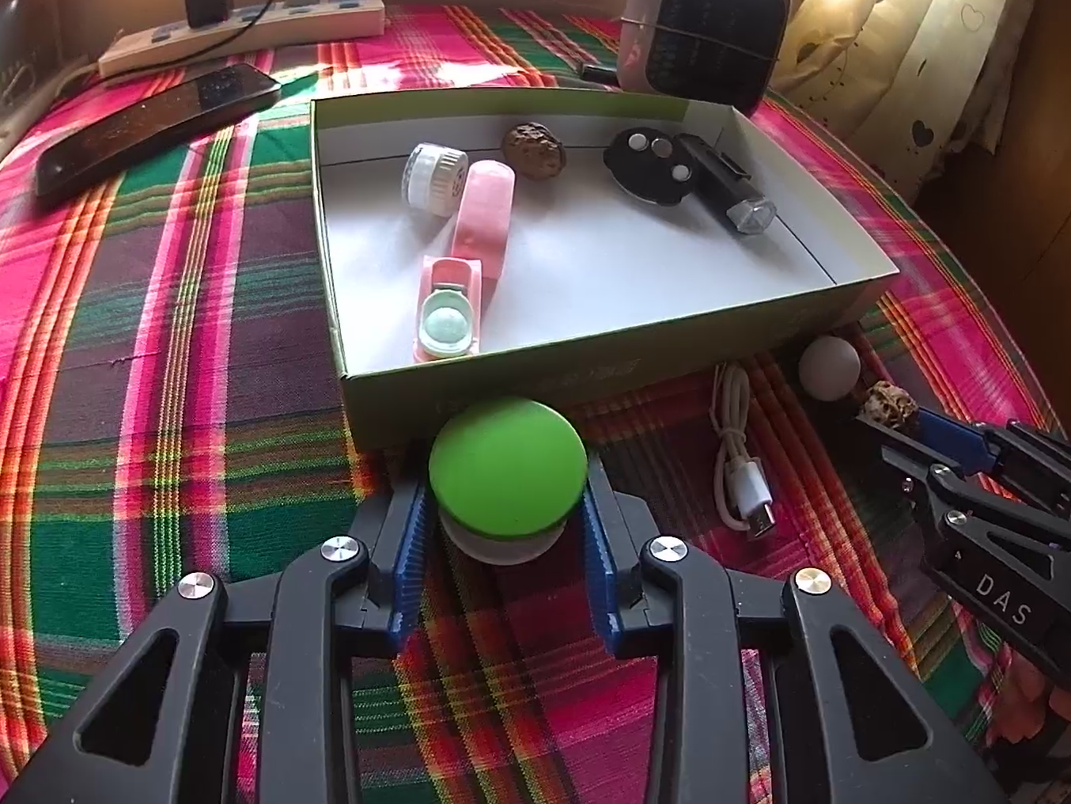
Prompt: Which of these is longer in real life, the open box at 581,359 or the green lid at 508,468?
Response: the open box

Prompt: To get to the pink case at 482,213 in this view, which way must the small heater at 704,19 slide, left or right?
Response: left

Prompt: Would getting the green lid at 508,468 to the dark phone at 162,130 involve moving it closer to the camera or farther from the camera?
Response: farther

